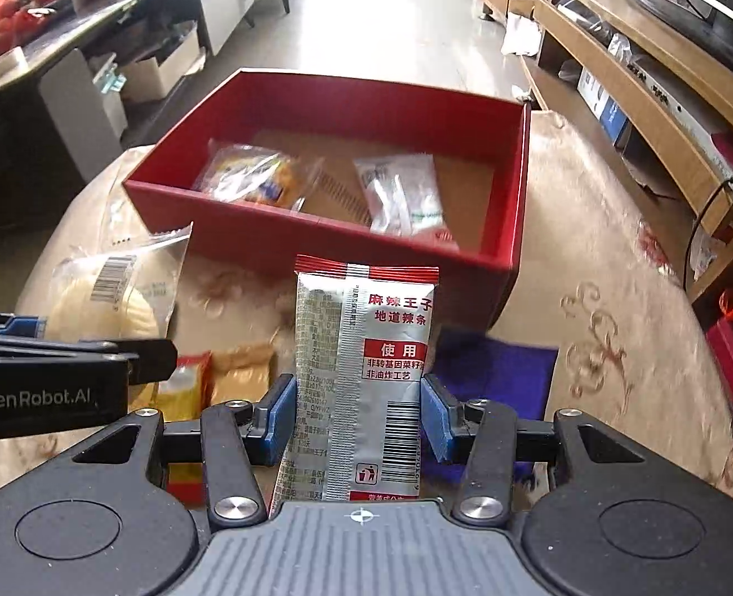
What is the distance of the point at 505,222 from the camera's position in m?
0.26

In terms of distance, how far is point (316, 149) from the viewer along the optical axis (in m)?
0.36

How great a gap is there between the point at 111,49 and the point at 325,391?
91.3 centimetres

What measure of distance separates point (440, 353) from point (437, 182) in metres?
0.15

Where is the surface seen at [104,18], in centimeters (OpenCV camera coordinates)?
(-40.3, -42.9, 43.2)

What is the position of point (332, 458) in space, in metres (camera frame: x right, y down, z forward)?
(-0.011, 0.052, 0.128)

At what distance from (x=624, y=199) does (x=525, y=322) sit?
180 millimetres

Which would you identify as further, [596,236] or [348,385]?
[596,236]

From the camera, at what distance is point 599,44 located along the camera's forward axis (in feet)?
1.62

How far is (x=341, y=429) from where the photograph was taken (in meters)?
0.13

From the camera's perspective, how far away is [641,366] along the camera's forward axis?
23.8cm

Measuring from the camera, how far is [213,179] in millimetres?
303

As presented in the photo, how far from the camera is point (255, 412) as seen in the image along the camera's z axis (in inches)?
4.01

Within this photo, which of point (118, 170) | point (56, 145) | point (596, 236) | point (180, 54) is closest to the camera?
point (596, 236)

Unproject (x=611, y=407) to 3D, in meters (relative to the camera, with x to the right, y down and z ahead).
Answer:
(0.157, 0.071, 0.225)

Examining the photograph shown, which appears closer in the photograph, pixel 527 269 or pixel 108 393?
pixel 108 393

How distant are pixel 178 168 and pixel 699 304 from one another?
0.60m

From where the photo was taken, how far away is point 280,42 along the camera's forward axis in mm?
1178

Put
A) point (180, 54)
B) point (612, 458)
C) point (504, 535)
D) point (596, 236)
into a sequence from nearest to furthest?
point (504, 535), point (612, 458), point (596, 236), point (180, 54)

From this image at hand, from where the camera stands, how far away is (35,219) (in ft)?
1.73

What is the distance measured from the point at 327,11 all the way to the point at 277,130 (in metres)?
1.41

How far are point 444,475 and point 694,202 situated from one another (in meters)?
0.41

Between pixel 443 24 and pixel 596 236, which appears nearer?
pixel 596 236
